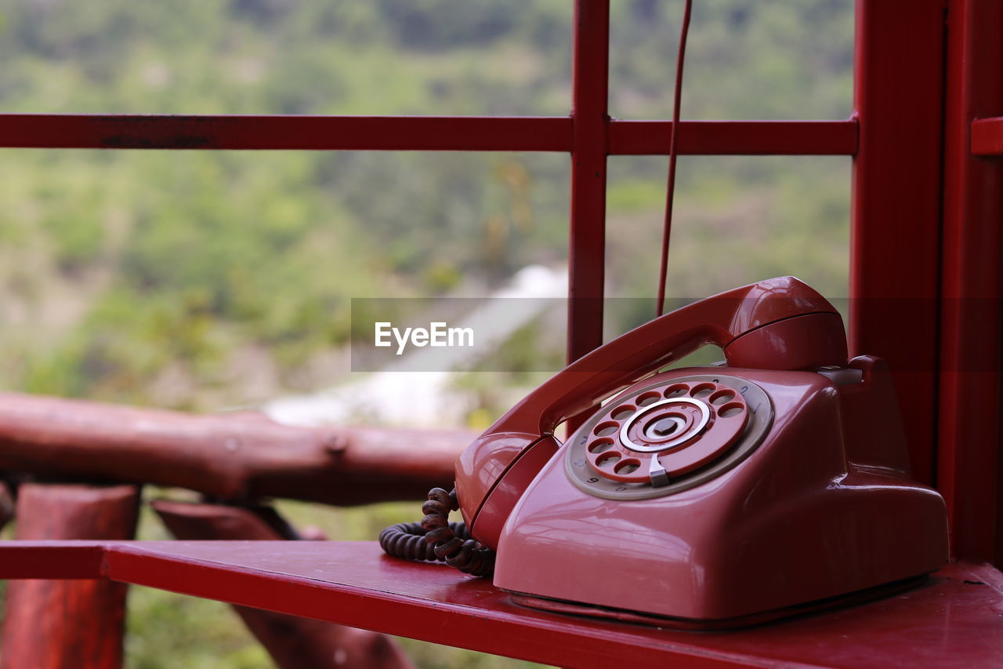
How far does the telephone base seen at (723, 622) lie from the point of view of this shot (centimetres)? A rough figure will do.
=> About 64 centimetres
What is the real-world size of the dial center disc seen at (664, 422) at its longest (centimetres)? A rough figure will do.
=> About 5 centimetres
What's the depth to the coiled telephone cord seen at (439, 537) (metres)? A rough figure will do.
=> About 0.76 metres
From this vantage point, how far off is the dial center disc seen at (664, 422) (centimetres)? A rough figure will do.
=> About 72 centimetres
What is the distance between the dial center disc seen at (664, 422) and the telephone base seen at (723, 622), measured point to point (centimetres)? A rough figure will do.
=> About 12 centimetres
